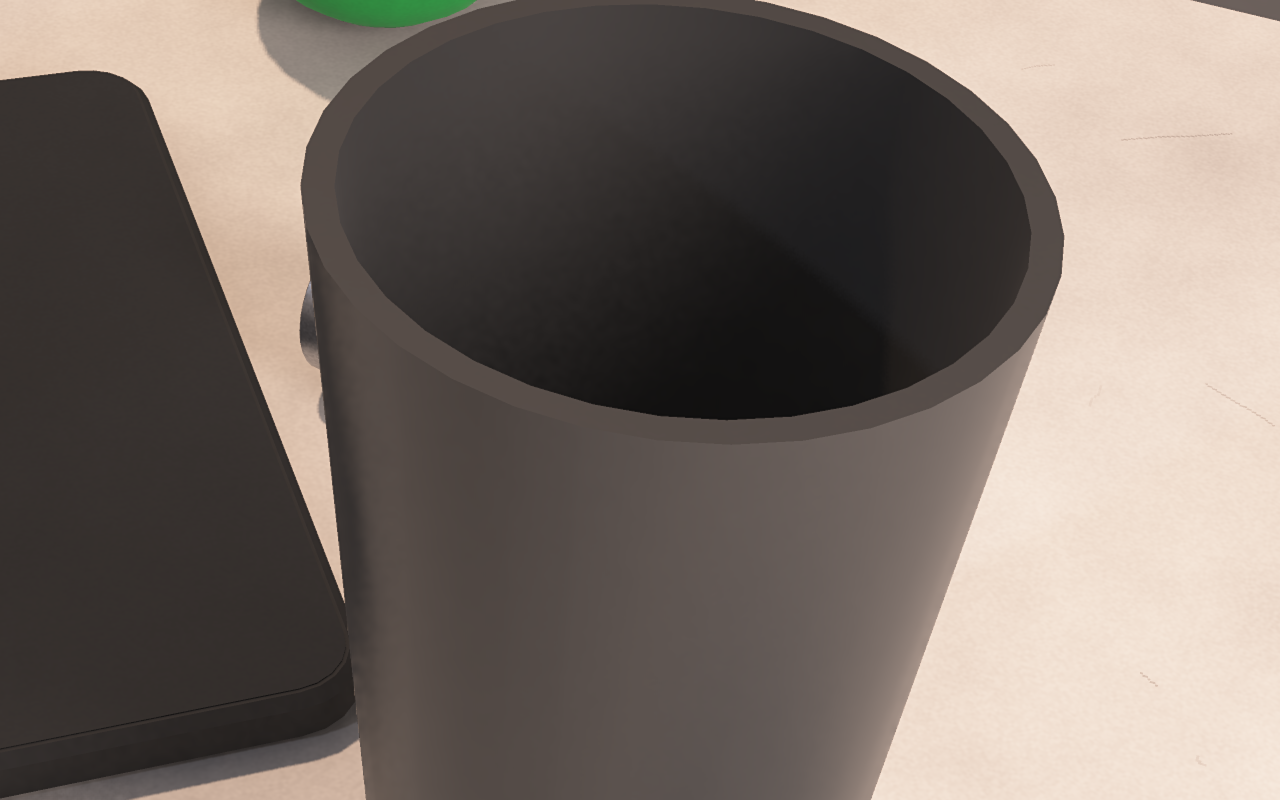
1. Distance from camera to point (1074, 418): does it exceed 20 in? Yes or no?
No.
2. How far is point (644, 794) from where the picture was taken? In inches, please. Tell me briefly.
The camera is 9.7 in from point (644, 794).
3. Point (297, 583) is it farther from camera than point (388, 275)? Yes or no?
Yes.
